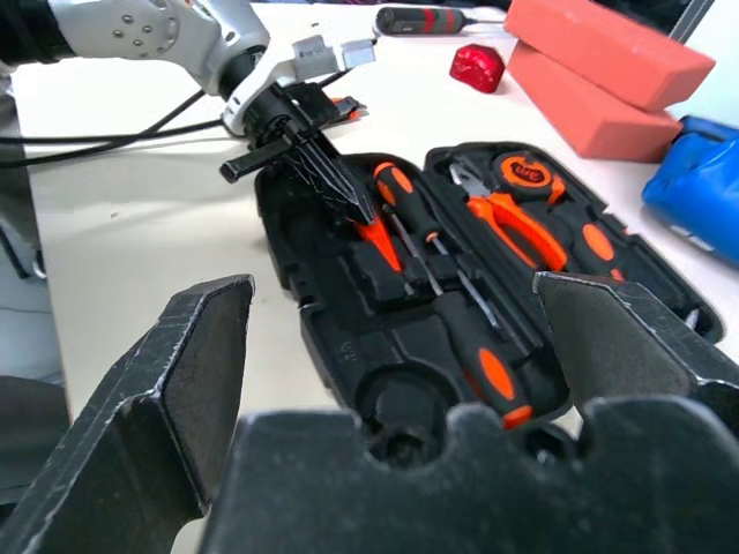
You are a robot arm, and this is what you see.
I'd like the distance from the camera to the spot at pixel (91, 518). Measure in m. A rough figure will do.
0.05m.

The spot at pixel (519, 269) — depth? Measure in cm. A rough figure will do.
30cm.

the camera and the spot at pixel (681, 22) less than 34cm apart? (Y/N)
N.

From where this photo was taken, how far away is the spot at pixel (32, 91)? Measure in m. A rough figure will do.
0.38m.

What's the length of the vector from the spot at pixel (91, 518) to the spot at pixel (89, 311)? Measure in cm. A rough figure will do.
24cm.

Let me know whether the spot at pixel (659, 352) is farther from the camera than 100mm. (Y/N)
N.

